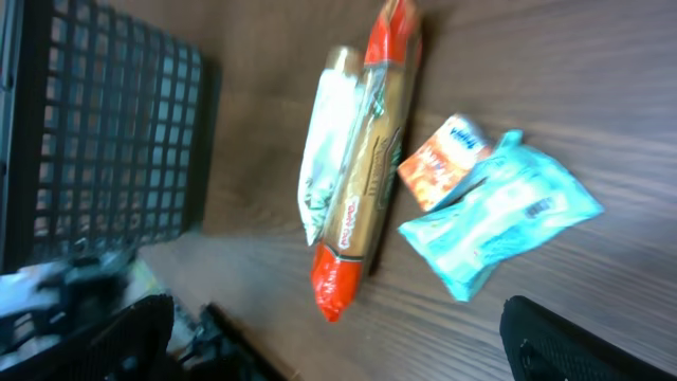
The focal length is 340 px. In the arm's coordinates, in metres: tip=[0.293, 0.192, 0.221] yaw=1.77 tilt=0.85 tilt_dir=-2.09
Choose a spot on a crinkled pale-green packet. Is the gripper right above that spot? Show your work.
Crinkled pale-green packet: at (530, 200)
Spot straight below the gripper: (528, 254)
Offset right in the picture ≈ 0.008 m
Offset up in the picture ≈ 0.040 m
Picture right, in the arm's axes = (cos(yaw), sin(yaw)) = (cos(1.77), sin(1.77)) = (-0.198, 0.980)
Picture up, in the arm's axes = (-sin(yaw), cos(yaw)) = (-0.980, -0.198)
Move = offset right · picture right + offset up · picture up = 0.008 · (-0.198, 0.980) + 0.040 · (-0.980, -0.198) = (-0.041, 0.000) m
Target = tip + move = (0.293, 0.192) + (-0.041, 0.000) = (0.252, 0.192) m
Length of the move = √((-0.041)² + 0.000²) = 0.041 m
Lined up (within 0.02 m)? 0.041 ≥ 0.02, so no
